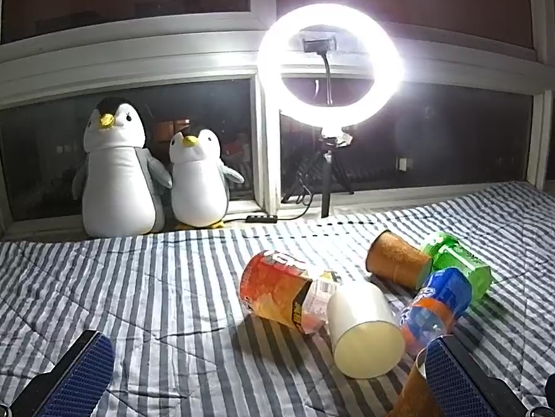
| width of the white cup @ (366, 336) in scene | 0.068 m. |
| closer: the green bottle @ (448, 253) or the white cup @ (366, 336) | The white cup. |
